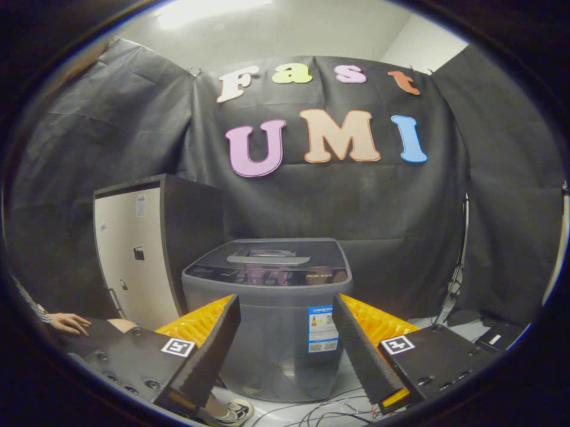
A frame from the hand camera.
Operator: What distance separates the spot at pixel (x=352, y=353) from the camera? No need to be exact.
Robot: 0.08 m
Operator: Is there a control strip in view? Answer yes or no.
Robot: yes
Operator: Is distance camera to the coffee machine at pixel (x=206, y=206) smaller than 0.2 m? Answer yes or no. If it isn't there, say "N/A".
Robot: N/A
